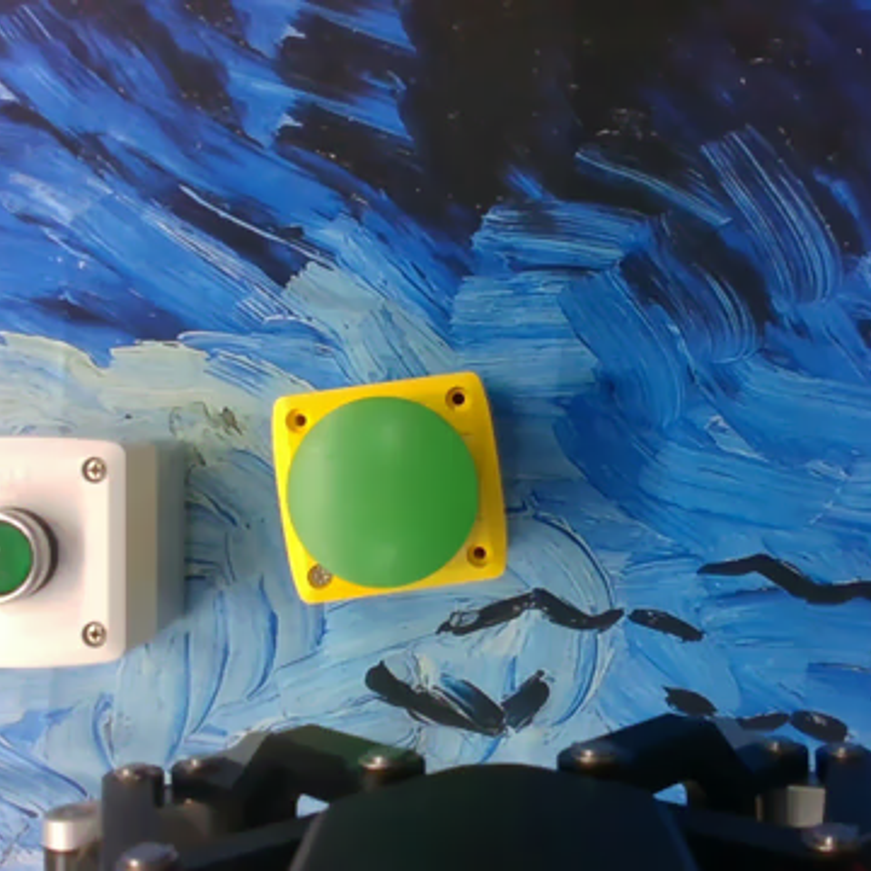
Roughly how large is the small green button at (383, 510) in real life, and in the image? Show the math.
Actual size ≈ 5.9 cm
Opposite edges: (383, 397), (383, 586)
Apparent size = 586 - 397 = 189 px
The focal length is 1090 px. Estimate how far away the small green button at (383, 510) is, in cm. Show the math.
Distance from the camera = focal length * actual size / apparent size = 1090 * 5.9 / 189 = 34.0 cm
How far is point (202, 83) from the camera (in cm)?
42.3
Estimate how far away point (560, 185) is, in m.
0.426
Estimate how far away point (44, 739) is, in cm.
42.1
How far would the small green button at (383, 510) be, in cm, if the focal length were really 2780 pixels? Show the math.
Distance from the camera = focal length * actual size / apparent size = 2780 * 5.9 / 189 = 86.8 cm
